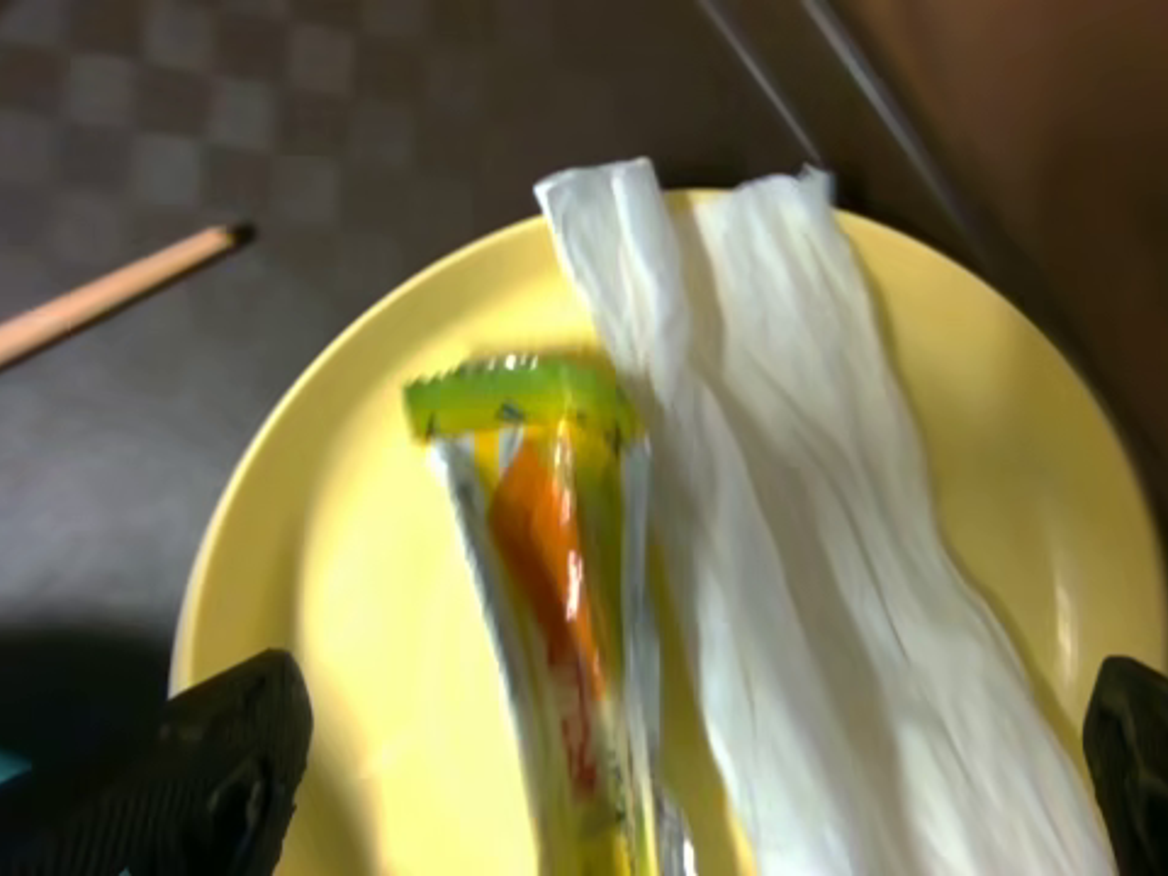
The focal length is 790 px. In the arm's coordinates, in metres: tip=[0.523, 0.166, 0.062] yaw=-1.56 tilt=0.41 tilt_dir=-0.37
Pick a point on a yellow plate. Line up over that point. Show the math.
Yellow plate: at (329, 580)
Going straight down, the gripper lands at: (638, 598)
Gap right in the image: about -0.060 m
Gap up in the image: about 0.004 m
Image right, in the arm's axes = (cos(yaw), sin(yaw)) = (cos(-1.56), sin(-1.56)) = (0.011, -1.000)
Image up, in the arm's axes = (-sin(yaw), cos(yaw)) = (1.000, 0.011)
Move = gap right * image right + gap up * image up = -0.060 * (0.011, -1.000) + 0.004 * (1.000, 0.011) = (0.003, 0.060) m
Target = tip + move = (0.523, 0.166) + (0.003, 0.060) = (0.526, 0.226) m
Distance to move = sqrt(0.003^2 + 0.060^2) = 0.060 m
Already lined up (within 0.02 m)? 0.060 >= 0.02, so no
